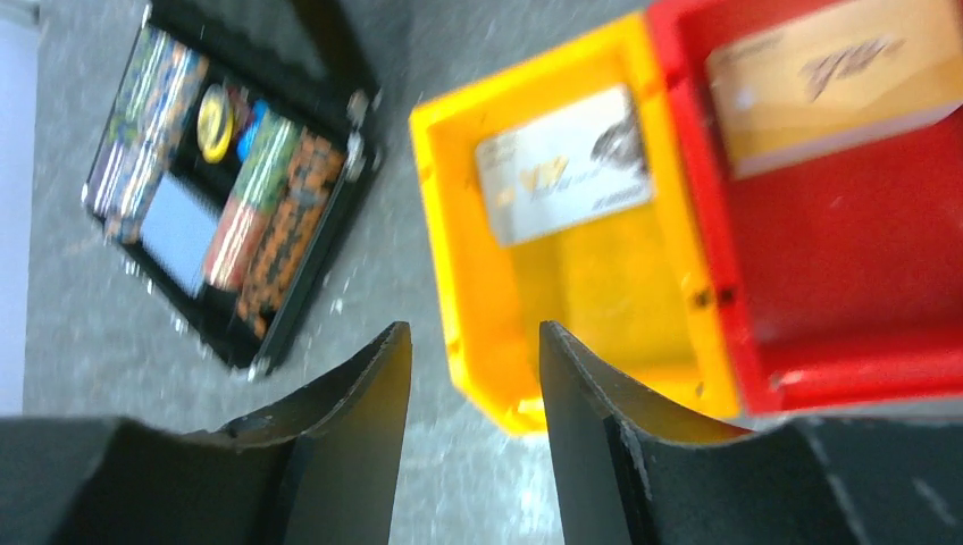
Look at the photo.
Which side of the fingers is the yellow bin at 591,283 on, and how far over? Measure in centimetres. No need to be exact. 7 centimetres right
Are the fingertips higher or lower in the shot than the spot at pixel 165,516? higher
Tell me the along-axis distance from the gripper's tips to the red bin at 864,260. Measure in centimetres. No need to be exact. 7 centimetres
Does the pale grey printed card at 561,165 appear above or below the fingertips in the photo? above
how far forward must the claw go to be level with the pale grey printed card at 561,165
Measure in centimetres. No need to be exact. 13 centimetres
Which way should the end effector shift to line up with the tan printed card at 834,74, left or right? right
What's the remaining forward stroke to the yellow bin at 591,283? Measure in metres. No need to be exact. 0.09 metres
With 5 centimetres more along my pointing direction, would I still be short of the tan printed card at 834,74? yes
